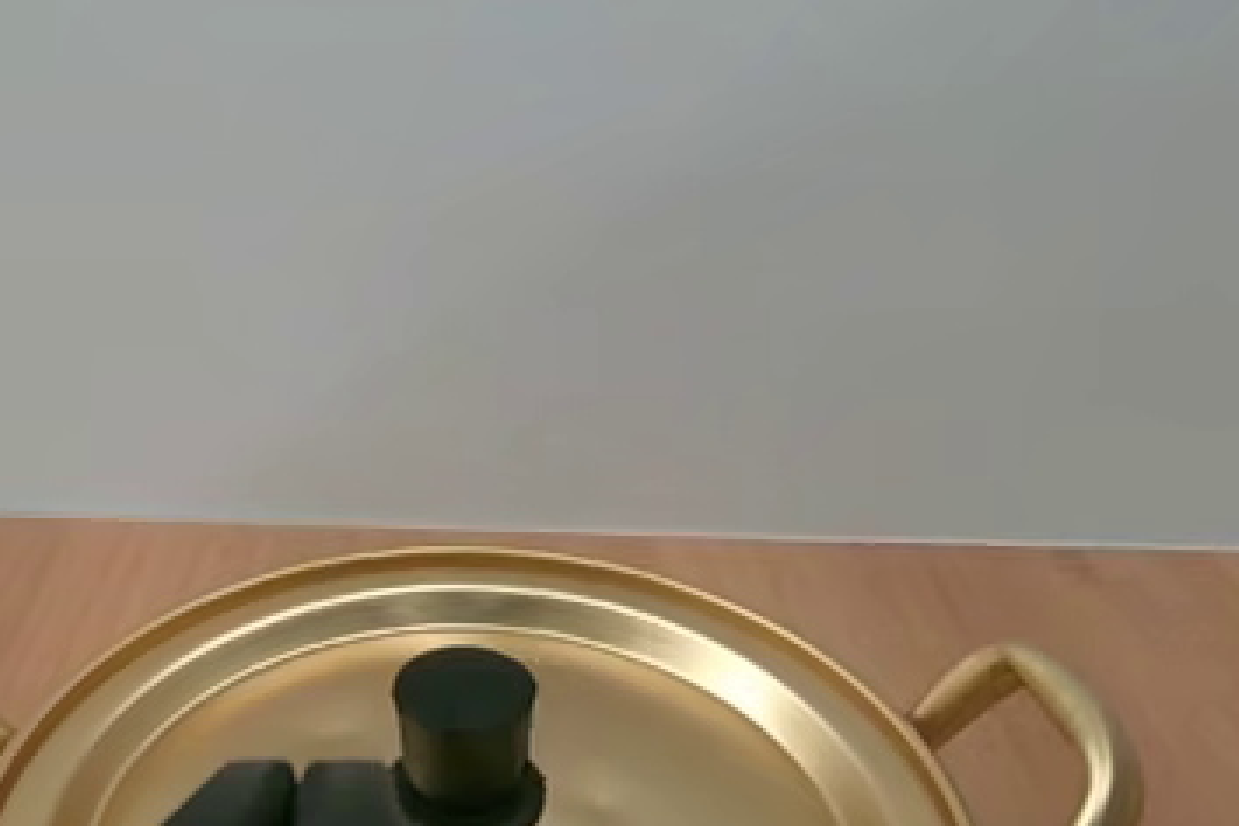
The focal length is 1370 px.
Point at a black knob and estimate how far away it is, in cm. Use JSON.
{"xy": [470, 789], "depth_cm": 21.5}
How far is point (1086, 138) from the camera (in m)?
0.384
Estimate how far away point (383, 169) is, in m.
0.391
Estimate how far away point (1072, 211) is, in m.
0.394
